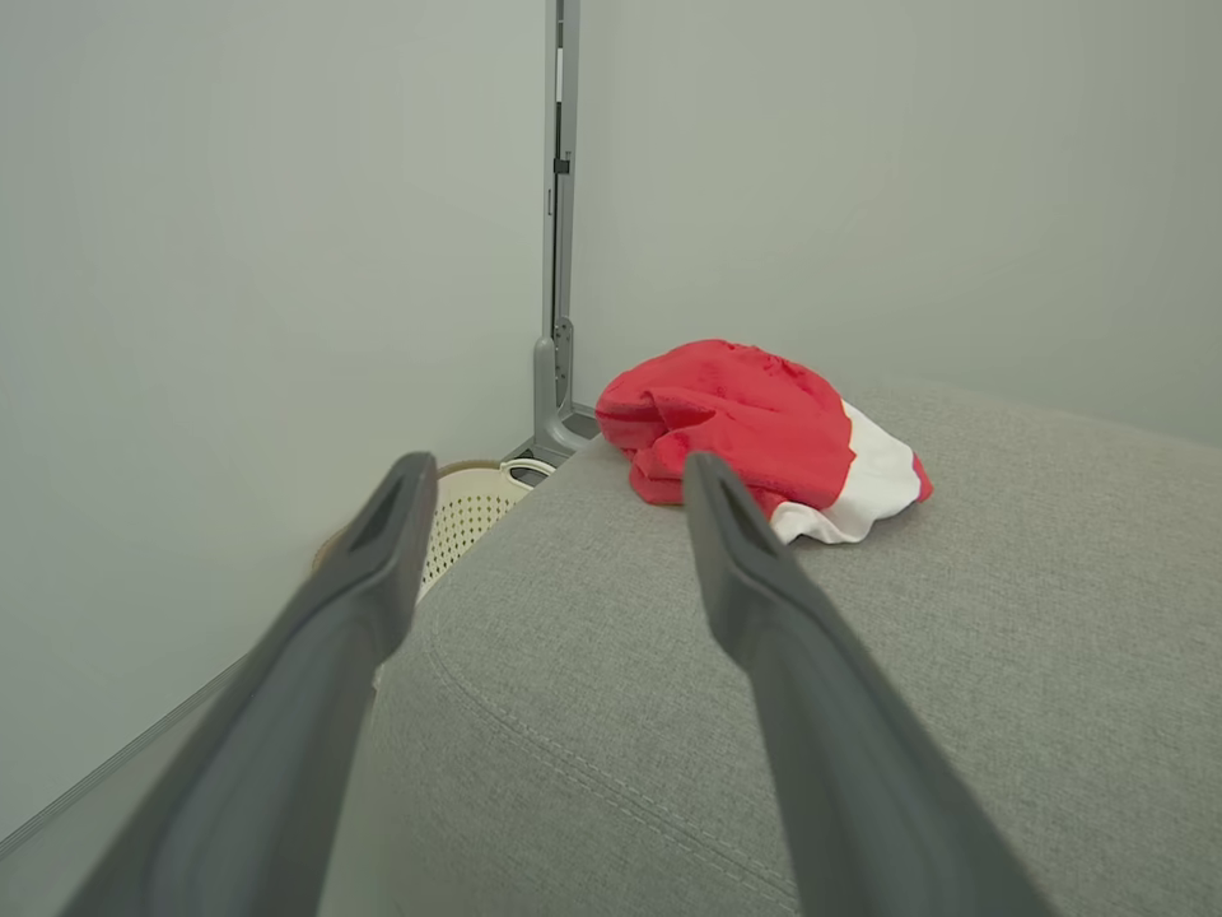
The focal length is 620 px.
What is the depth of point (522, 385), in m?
0.952
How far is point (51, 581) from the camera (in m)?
0.450
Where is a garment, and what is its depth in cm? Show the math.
Location: (742, 427)
Endpoints: (601, 396), (932, 490)
Apparent span = √((932 − 601)² + (490 − 396)²) = 344 px
Real span ≈ 20.2 cm
Depth = focal length × real span ÷ apparent span = 620 × 20.2 ÷ 344 = 36.4 cm
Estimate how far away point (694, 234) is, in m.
0.893
